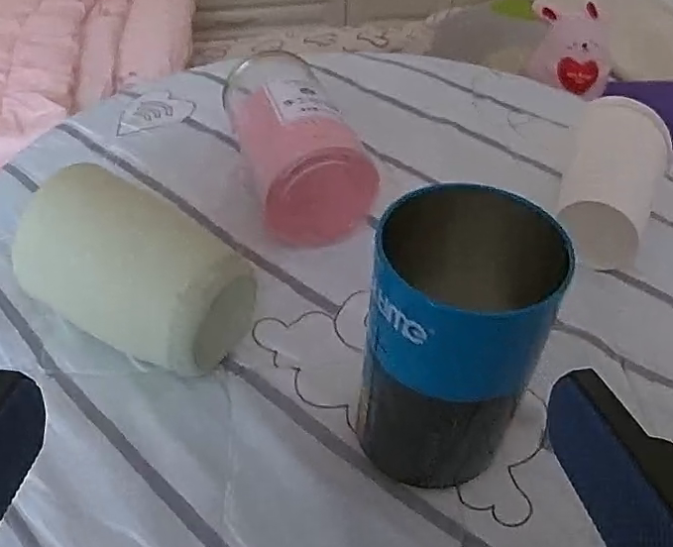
How far is the pink cup at (x=306, y=163) from me, looking through this camera in mm?
Answer:
312
distance from camera to the white cup at (x=609, y=182) in mm?
Answer:
309
Which object has the greater depth, the point at (x=279, y=69) or the point at (x=149, y=481)?
Answer:
point at (x=279, y=69)
Checking: how far is the pale green cup at (x=133, y=281) from my camera right now in mm?
Answer:
248
Does the point at (x=404, y=334) appear closer to the camera than the point at (x=156, y=19) in this picture? Reply YES or NO.
Answer:
YES
In the actual world, the point at (x=404, y=334) is how far from the white cup at (x=609, y=182) in mm?
Answer:
191
What's the distance to the point at (x=275, y=107) from the camera position in mm?
Answer:
339
Could you check if the point at (x=408, y=491) is closer to the camera than 130 millimeters? Reply YES or NO.
Answer:
NO
